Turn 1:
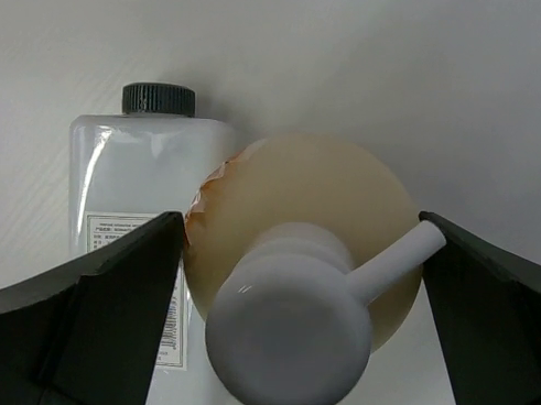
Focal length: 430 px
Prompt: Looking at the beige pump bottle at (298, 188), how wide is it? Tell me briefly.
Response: 70 mm

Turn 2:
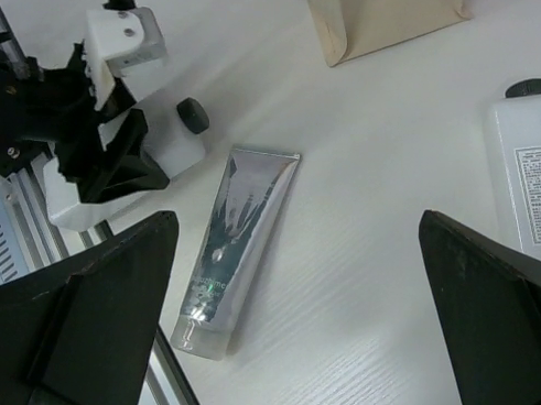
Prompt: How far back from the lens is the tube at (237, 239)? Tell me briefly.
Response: Looks like 386 mm.

